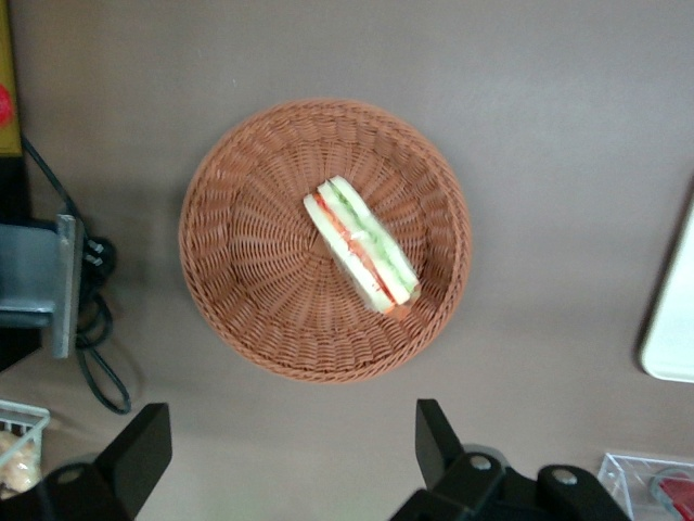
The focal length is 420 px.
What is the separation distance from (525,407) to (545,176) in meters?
0.286

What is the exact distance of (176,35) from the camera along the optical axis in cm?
41.9

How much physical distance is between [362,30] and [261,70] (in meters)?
0.108

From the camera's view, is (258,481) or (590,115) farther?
(258,481)

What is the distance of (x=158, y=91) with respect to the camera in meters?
0.435

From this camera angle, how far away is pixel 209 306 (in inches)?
17.42

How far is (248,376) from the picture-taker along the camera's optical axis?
20.71 inches

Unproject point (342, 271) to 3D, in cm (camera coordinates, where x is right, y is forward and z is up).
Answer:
(-0.9, 46.0, -0.6)

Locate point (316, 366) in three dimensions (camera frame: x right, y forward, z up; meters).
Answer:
(-0.038, 0.468, -0.111)

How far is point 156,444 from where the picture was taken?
0.134m

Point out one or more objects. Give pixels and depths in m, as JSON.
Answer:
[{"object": "sandwich", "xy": [360, 245], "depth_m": 0.379}, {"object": "basket", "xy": [251, 294], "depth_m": 0.482}]

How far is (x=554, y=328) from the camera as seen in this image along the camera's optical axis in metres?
0.497

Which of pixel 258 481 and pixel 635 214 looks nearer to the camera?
pixel 635 214

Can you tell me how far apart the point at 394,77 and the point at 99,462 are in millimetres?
413

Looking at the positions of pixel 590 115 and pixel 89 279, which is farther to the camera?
pixel 89 279

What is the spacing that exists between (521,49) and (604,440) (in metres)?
0.483

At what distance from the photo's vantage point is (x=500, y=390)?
52.2 centimetres

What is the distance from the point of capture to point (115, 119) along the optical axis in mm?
443
